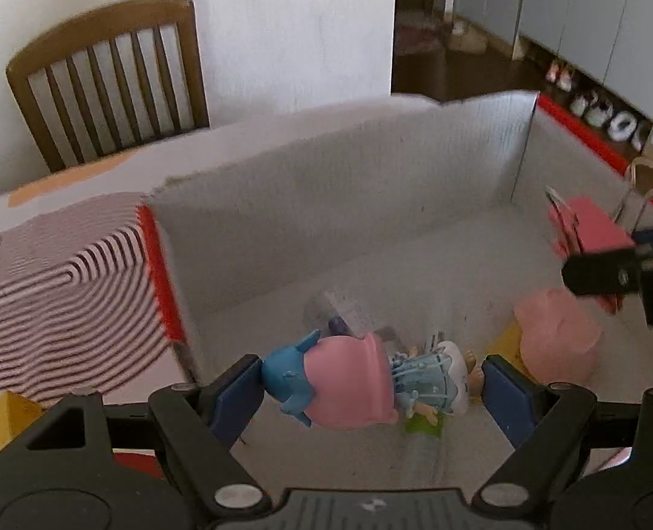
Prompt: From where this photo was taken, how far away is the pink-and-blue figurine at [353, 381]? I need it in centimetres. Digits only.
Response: 13.5

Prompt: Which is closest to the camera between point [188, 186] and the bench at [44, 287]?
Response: point [188, 186]

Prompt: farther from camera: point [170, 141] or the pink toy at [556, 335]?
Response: point [170, 141]

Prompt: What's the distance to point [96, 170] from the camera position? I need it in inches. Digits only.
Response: 17.1

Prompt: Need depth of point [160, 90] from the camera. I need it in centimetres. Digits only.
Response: 101.1

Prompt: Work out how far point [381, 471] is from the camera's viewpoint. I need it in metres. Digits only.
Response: 0.233

